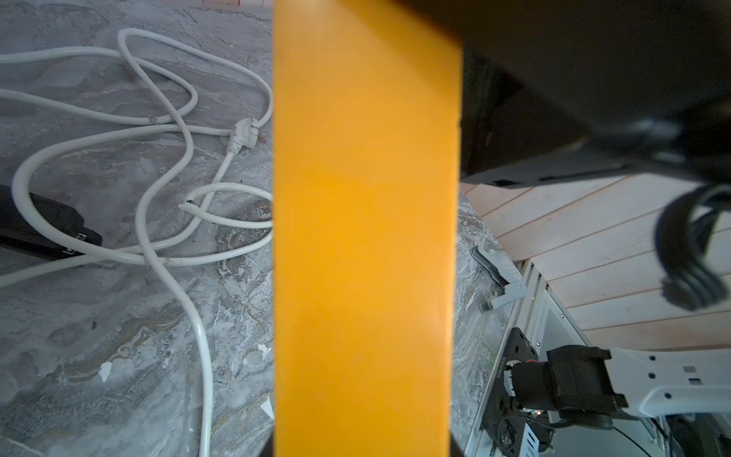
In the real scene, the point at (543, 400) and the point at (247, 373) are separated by sixteen inches, point to point.
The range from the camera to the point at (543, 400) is fourteen inches.
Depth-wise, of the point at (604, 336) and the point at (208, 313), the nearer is the point at (208, 313).
